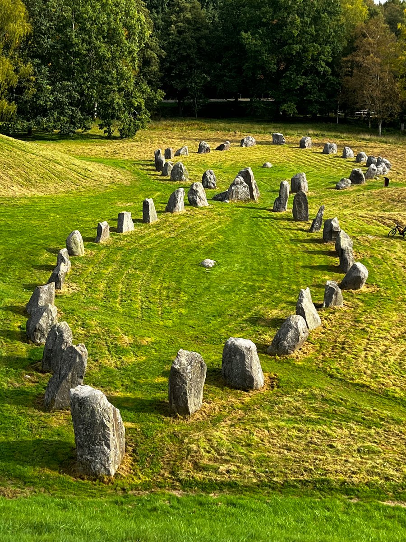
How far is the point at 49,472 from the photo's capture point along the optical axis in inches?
413

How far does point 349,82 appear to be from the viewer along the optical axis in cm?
6303

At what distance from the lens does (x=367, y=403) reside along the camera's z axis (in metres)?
13.8

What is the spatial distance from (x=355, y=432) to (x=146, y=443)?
431 centimetres

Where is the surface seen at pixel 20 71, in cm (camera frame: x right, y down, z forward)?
(-1358, -1482, 4494)

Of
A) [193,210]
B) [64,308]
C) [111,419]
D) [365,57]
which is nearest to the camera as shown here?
[111,419]

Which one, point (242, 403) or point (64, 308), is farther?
point (64, 308)

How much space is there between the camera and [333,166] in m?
43.2

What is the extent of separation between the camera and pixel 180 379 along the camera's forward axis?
12469mm

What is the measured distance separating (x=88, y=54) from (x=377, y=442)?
1831 inches

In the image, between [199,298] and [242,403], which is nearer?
[242,403]

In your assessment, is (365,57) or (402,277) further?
(365,57)

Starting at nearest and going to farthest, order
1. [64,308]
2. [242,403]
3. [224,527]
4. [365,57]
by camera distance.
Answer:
[224,527] < [242,403] < [64,308] < [365,57]

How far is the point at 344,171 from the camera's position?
41.6m

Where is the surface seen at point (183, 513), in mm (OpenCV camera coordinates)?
(-299, 3771, 9406)

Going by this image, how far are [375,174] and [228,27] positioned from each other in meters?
44.3

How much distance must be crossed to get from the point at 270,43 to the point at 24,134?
33742mm

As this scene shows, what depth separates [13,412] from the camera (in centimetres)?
1232

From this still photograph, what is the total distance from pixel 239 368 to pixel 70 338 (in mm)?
3975

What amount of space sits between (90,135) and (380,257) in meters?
37.0

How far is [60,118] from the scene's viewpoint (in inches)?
1908

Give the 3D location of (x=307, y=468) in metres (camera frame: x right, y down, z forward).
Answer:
(1.92, 3.62, 11.08)

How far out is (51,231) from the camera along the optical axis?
25.8 m
